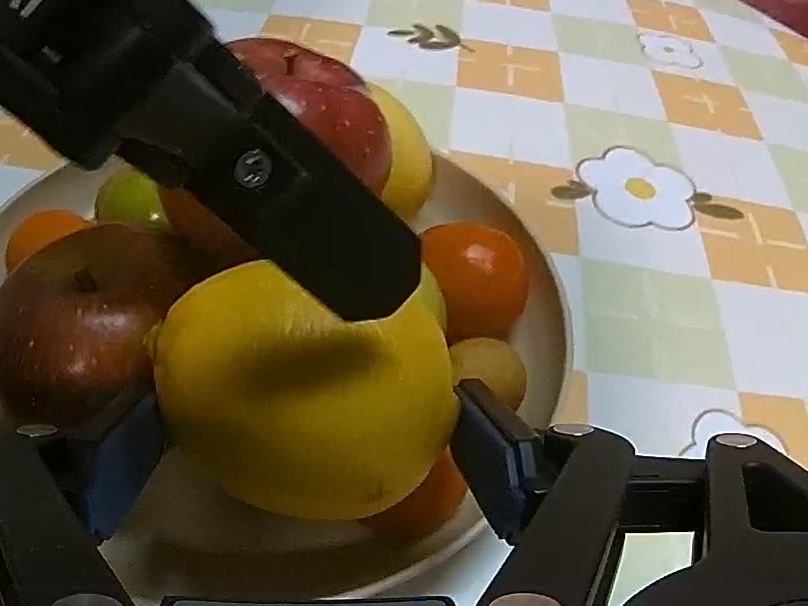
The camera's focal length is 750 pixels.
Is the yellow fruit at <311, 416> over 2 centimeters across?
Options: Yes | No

Yes

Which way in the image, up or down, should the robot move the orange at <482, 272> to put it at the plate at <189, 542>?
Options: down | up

down

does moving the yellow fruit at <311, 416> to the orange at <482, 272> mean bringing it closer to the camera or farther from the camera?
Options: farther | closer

farther

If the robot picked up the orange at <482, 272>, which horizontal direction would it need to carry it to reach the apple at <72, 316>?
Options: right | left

left

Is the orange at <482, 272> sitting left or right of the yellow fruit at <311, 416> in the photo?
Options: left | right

right

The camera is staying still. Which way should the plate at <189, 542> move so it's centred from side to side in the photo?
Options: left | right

right

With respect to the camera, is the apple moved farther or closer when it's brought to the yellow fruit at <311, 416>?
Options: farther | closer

closer

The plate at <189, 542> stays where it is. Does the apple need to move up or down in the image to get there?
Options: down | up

down

